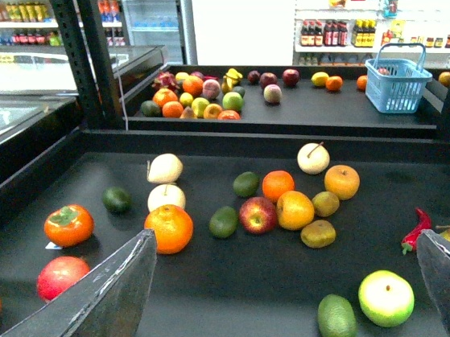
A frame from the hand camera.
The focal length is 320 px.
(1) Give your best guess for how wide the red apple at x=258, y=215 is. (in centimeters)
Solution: 7.9 cm
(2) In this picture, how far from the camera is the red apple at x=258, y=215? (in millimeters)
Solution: 690 mm
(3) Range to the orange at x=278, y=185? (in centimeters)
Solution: 76.8 cm
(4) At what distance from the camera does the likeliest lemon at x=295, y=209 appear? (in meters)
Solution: 0.686 m
